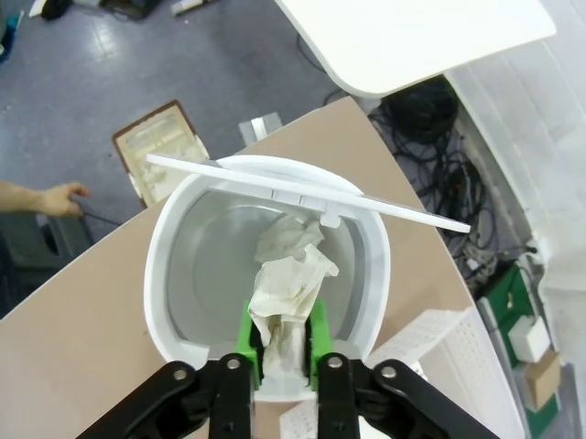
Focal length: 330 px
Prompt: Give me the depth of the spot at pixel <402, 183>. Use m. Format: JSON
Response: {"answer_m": 0.339}

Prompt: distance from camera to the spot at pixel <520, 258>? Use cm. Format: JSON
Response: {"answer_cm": 130.4}

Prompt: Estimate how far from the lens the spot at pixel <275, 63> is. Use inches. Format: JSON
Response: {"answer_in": 49.9}

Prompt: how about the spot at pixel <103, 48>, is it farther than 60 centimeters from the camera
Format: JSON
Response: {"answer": true}

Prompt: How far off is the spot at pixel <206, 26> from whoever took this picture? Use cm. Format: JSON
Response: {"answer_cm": 123.8}

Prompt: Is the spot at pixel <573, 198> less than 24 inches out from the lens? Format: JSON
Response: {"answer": false}

